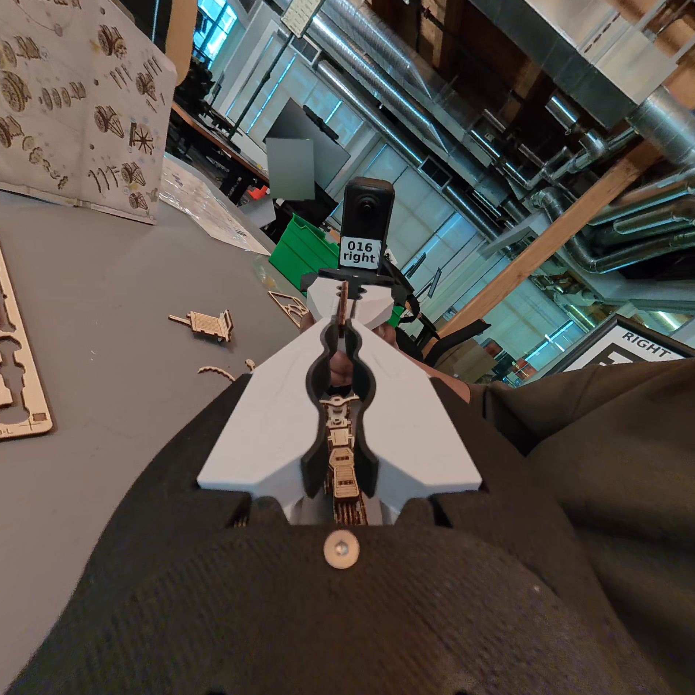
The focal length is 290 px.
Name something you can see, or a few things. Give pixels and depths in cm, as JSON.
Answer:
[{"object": "grey table", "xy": [109, 339], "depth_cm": 19.0}]

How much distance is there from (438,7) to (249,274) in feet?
15.489

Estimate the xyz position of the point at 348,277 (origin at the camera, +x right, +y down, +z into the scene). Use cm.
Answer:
(0.1, -6.2, 26.1)

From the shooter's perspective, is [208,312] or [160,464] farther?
[208,312]

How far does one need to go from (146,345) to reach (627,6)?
3.867 m

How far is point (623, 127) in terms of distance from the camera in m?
2.359

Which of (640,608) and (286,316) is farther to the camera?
(286,316)

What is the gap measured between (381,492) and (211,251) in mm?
430

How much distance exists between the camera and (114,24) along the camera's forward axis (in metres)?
0.249

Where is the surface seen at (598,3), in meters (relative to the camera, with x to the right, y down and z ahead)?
(1.530, -2.106, 1.806)

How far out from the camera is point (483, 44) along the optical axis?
10.965 ft

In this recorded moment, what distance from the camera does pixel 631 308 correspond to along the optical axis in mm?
3297

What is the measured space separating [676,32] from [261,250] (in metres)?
3.603

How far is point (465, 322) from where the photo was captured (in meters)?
2.843

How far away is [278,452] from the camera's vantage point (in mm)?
71

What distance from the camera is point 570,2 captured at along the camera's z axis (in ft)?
5.996

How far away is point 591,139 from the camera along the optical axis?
2304 mm

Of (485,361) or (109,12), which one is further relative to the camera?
(485,361)
